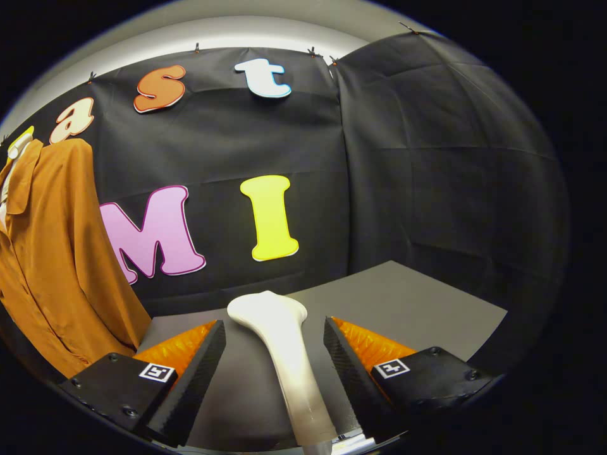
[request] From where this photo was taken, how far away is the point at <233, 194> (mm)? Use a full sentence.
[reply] The camera is separated from the point at <233, 194> by 645 mm.
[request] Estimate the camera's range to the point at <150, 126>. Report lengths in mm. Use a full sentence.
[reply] The distance from the camera to the point at <150, 126> is 462 mm.
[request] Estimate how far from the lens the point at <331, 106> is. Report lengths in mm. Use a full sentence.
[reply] The distance from the camera to the point at <331, 106> comes out to 782 mm.
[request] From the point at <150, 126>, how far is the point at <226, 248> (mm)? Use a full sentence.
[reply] The vector from the point at <150, 126> to the point at <226, 248> has a length of 565 mm.
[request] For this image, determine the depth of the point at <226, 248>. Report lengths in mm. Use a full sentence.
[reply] The range from the camera to the point at <226, 248> is 655 mm.
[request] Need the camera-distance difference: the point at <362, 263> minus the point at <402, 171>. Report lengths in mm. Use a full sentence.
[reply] Taking the point at <402, 171> as the reference, the point at <362, 263> is farther away by 204 mm.
